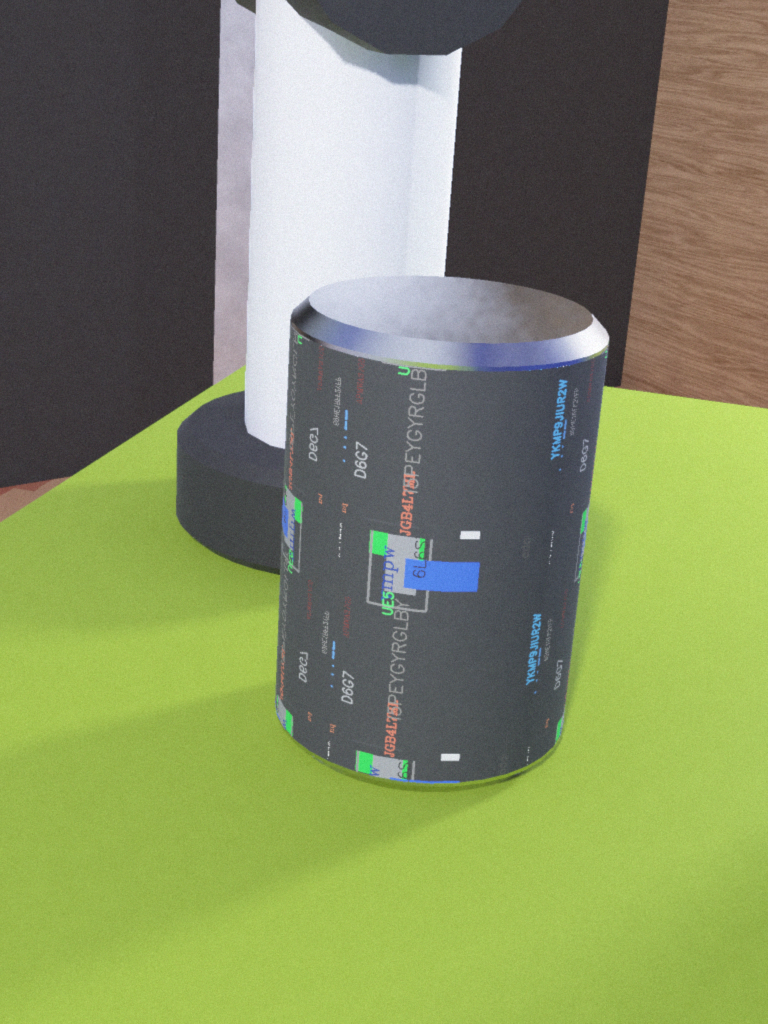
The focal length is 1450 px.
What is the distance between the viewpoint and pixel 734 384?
3867 millimetres

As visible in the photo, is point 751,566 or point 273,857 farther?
point 751,566

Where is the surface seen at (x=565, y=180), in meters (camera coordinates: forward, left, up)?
(3.820, -0.478, 0.873)

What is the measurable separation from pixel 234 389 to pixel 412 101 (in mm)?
240

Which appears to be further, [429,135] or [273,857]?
[429,135]

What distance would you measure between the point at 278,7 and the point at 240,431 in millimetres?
134

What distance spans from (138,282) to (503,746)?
9.657 ft

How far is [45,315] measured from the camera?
307.2 cm

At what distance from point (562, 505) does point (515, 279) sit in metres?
3.569

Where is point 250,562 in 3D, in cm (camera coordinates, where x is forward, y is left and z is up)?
(45.7, 4.2, -1.6)

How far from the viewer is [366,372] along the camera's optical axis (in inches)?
12.18

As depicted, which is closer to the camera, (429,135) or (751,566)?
(429,135)

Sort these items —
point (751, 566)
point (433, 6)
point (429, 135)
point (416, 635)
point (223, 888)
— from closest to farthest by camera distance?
point (223, 888)
point (416, 635)
point (433, 6)
point (429, 135)
point (751, 566)

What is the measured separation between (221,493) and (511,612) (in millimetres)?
153

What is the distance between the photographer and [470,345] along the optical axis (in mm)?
306

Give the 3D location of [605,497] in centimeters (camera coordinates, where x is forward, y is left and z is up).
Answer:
(54.4, -8.3, 0.5)

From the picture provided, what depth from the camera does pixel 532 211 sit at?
3787mm

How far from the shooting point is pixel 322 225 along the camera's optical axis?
0.436 metres

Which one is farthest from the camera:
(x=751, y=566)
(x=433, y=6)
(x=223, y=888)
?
(x=751, y=566)

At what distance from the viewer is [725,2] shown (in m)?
3.683

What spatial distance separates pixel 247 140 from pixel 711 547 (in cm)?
219.5

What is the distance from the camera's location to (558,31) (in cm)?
364.2

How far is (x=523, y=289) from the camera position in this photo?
14.13 inches
